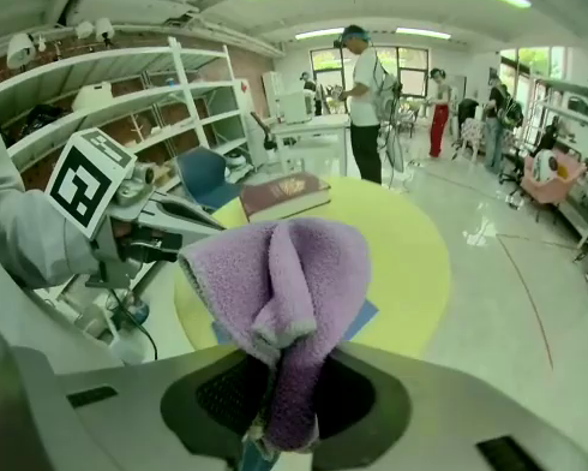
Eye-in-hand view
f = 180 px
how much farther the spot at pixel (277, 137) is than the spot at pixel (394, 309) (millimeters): 1169
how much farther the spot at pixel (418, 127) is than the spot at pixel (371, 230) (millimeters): 4099
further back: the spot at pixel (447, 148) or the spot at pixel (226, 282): spot at pixel (447, 148)
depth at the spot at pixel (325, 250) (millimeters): 96
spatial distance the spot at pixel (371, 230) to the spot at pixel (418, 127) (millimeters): 6397
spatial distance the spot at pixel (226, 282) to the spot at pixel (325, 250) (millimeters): 54
